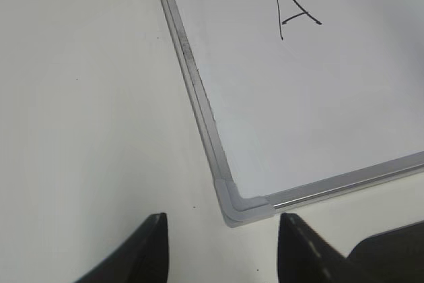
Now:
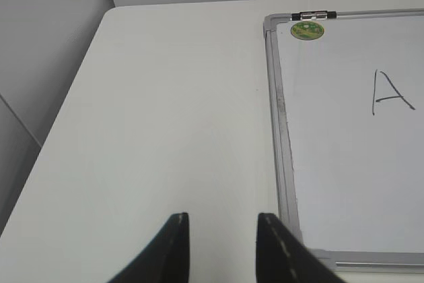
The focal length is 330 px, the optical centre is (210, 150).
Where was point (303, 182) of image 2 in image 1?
[228, 132]
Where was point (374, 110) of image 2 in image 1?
[282, 34]
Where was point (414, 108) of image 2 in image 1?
[320, 23]
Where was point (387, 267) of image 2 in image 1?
[321, 195]
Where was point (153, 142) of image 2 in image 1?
[55, 129]
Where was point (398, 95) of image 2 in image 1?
[302, 11]
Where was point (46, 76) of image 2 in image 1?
out of view
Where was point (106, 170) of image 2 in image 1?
[9, 176]
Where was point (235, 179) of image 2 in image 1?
[158, 147]
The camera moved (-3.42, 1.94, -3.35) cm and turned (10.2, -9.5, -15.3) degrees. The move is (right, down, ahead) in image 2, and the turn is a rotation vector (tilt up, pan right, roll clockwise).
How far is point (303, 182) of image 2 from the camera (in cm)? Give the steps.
Same point in image 1: (228, 132)
Lens distortion: small
Corrected for the turn = (228, 132) rotated by (-10.2, 9.5, 15.3) degrees = (280, 204)
Parallax in x = 280 - 303 = -23 px
Pixels from centre = 280 - 210 = 70 px
Depth = (focal length · move right - pixels from centre · move ahead) / parallax = (330 · (-3.42) - 70 · (-3.35)) / (-23) = (-1128.6 - (-234.5)) / (-23) = -894.1 / (-23) = 38.9 cm
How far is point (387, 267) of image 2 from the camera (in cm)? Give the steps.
Same point in image 1: (321, 195)
Lens distortion: small
Corrected for the turn = (321, 195) rotated by (-10.2, 9.5, 15.3) degrees = (367, 302)
Parallax in y = 302 - 267 = 35 px
Pixels from centre = 302 - 150 = 152 px
Depth = (focal length · move down - pixels from centre · move ahead) / parallax = (330 · 1.94 - 152 · (-3.35)) / 35 = (640.2 - (-509.2)) / 35 = 1149.4 / 35 = 32.8 cm
